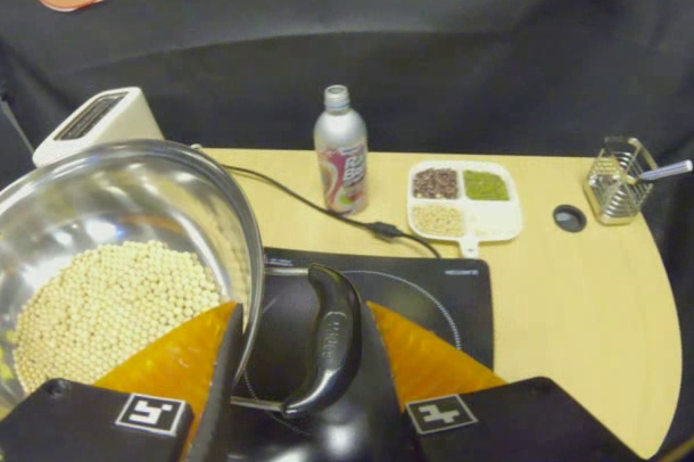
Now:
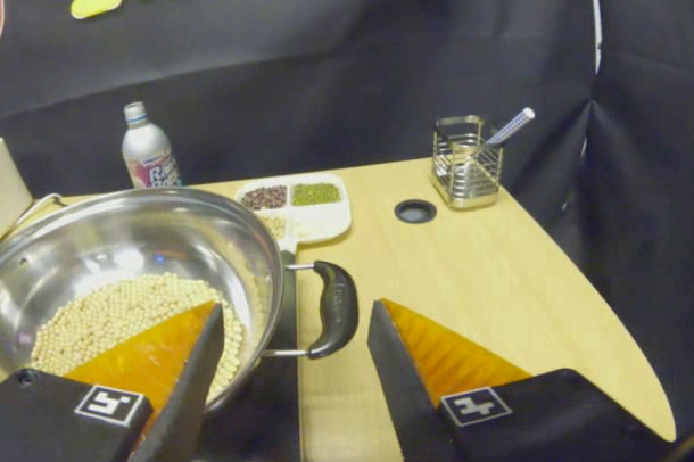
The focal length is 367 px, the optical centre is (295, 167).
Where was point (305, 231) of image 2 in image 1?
[481, 228]
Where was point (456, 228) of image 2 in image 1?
[600, 242]
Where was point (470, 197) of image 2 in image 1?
[615, 215]
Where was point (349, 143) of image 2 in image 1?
[504, 124]
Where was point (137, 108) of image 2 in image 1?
[339, 95]
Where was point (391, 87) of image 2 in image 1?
[554, 77]
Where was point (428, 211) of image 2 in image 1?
[579, 219]
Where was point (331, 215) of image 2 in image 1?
[503, 214]
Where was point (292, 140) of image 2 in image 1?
[452, 113]
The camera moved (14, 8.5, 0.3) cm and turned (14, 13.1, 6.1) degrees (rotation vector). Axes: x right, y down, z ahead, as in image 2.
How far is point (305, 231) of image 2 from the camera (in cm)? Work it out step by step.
Match in image 1: (481, 228)
Lens distortion: too large to triangulate
Depth ≈ 42.3 cm
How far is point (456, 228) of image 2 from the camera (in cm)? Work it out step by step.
Match in image 1: (600, 242)
Lens distortion: too large to triangulate
Depth ≈ 39.4 cm
